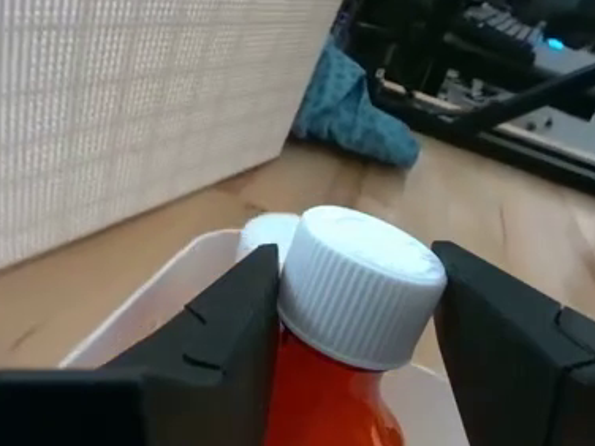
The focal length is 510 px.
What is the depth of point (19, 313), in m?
0.23
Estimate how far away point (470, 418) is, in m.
0.08
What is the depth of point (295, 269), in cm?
9.1
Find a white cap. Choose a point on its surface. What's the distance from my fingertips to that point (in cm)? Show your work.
Where the fingertips would meet: pixel (360, 262), depth ≈ 11.0 cm
White cap: pixel (363, 277), depth ≈ 8.4 cm
Ahead = object depth - fingertip depth = 8.4 - 11.0 = -2.6 cm
Right of the fingertips ≈ -0.2 cm
Down from the fingertips ≈ -0.2 cm
Distance = √(ahead² + right² + down²) = √((-2.6)² + (-0.2)² + (-0.2)²) = 2.6 cm
